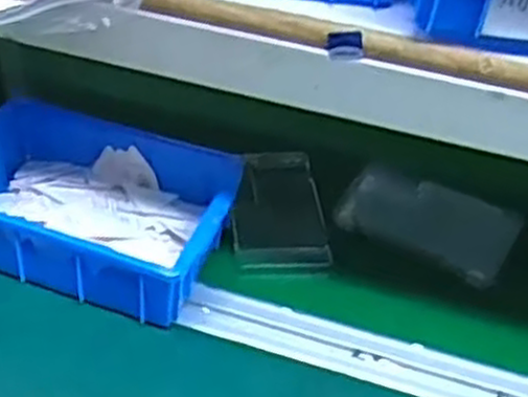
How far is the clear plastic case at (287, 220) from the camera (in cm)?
65.8
